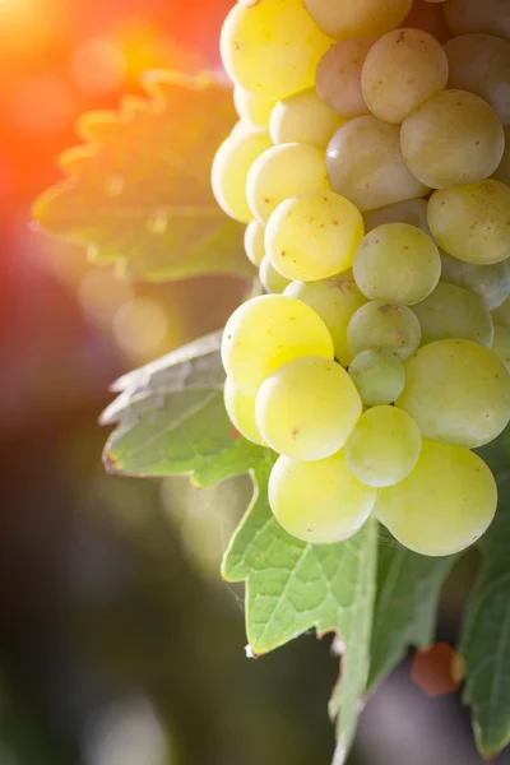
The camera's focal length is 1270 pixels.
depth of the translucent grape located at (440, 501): 17 centimetres
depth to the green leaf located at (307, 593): 23 centimetres
